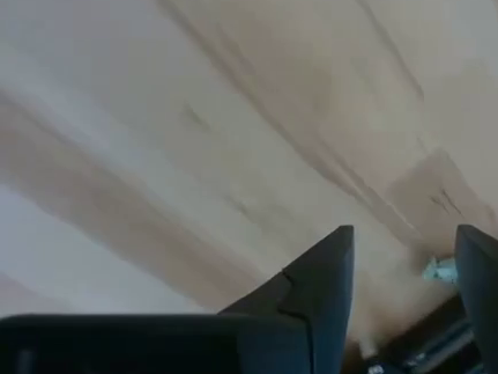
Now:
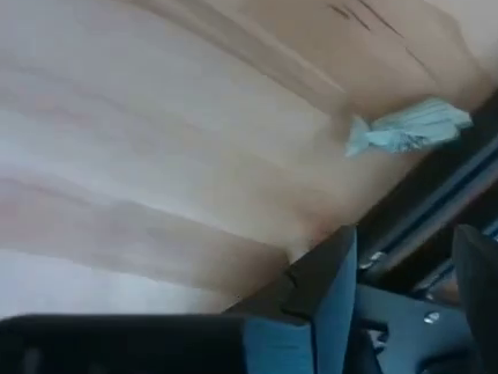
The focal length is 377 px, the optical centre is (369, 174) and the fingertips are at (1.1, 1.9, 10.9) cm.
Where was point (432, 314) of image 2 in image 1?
out of view
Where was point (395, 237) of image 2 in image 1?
[436, 344]
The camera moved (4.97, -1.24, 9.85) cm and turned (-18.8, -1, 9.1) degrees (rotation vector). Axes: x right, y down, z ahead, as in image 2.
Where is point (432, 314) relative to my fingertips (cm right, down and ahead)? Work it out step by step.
Match in image 1: out of view, so can't triangulate
Estimated depth ≈ 24.1 cm
Right of the camera = (x - centre x) × depth / focal length = (432 - 369) × 24.1 / 377 = 4.0 cm
Down from the camera = (y - centre y) × depth / focal length = (314 - 174) × 24.1 / 377 = 8.9 cm
From the fingertips = (right, down, depth) - fingertips = (4.0, 8.9, 24.1) - (1.1, 1.9, 10.9) = (2.9, 7.0, 13.2) cm
Would the fingertips close on that exact spot? no
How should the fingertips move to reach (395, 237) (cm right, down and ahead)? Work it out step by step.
Match in image 1: (436, 344)
Lens distortion: small
Corrected for the turn = (436, 344) rotated by (18.8, 1, -9.1) degrees = (452, 199)
Disparity in x = 452 - 395 = 57 px
Pixels from centre = 452 - 369 = 83 px
Depth = (focal length × move right - pixels from centre × move ahead) / disparity = (377 × 4.97 - 83 × 9.85) / 57 = (1873.69 - 817.55) / 57 = 1056.14 / 57 = 18.5 cm
Right of the camera = (x - centre x) × depth / focal length = (395 - 369) × 18.5 / 377 = 1.3 cm
Down from the camera = (y - centre y) × depth / focal length = (237 - 174) × 18.5 / 377 = 3.1 cm
From the fingertips = (right, down, depth) - fingertips = (1.3, 3.1, 18.5) - (1.1, 1.9, 10.9) = (0.2, 1.2, 7.6) cm
Would the fingertips close on that exact spot? no
